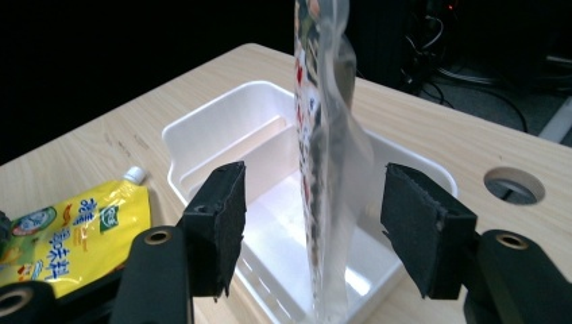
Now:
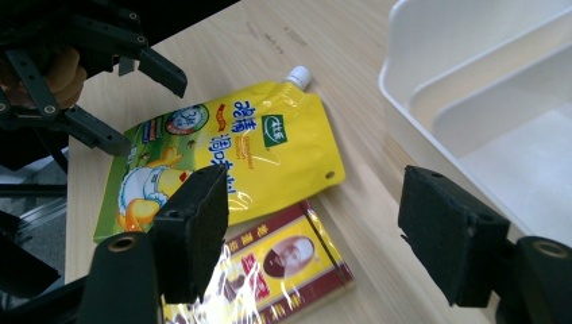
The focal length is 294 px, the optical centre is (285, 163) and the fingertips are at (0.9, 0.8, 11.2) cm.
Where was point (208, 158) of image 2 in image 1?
[47, 250]
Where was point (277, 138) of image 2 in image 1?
[110, 223]
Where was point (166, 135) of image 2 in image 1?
[11, 238]
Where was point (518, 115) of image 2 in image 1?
[263, 183]
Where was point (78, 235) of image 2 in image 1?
out of view
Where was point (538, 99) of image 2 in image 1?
[275, 170]
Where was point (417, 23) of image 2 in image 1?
[185, 137]
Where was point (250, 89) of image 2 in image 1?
[96, 188]
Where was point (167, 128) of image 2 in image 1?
[13, 232]
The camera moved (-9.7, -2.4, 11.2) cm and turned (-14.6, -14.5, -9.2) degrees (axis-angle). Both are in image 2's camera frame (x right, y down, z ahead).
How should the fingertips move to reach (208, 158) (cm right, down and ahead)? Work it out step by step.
In image 1: (47, 250)
Lens distortion: small
Corrected for the turn = (47, 250) rotated by (14.6, 14.5, 9.2) degrees = (152, 139)
Shift in x = 152 - 208 = -56 px
Pixels from centre = 152 - 285 = -133 px
Depth = (focal length * move right - pixels from centre * move ahead) / shift = (294 * (-9.7) - (-133) * 11.2) / (-56) = (-2851.8 - (-1489.6)) / (-56) = -1362.2 / (-56) = 24.3 cm
Right of the camera = (x - centre x) * depth / focal length = (208 - 285) * 24.3 / 294 = -6.4 cm
Down from the camera = (y - centre y) * depth / focal length = (158 - 163) * 24.3 / 294 = -0.4 cm
From the fingertips = (right, down, depth) - fingertips = (-6.4, -0.4, 24.3) - (0.9, 0.8, 11.2) = (-7.3, -1.2, 13.1) cm
Would the fingertips close on that exact spot? no
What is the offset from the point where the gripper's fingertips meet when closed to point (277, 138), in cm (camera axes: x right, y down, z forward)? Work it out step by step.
In image 1: (110, 223)
Lens distortion: small
Corrected for the turn = (110, 223) rotated by (14.6, 14.5, 9.2) degrees = (199, 125)
Shift in x = 199 - 277 = -78 px
Pixels from centre = 199 - 285 = -86 px
Depth = (focal length * move right - pixels from centre * move ahead) / shift = (294 * (-9.7) - (-86) * 11.2) / (-78) = (-2851.8 - (-963.2)) / (-78) = -1888.6 / (-78) = 24.2 cm
Right of the camera = (x - centre x) * depth / focal length = (277 - 285) * 24.2 / 294 = -0.7 cm
Down from the camera = (y - centre y) * depth / focal length = (138 - 163) * 24.2 / 294 = -2.1 cm
From the fingertips = (right, down, depth) - fingertips = (-0.7, -2.1, 24.2) - (0.9, 0.8, 11.2) = (-1.6, -2.9, 13.0) cm
Would the fingertips close on that exact spot? no
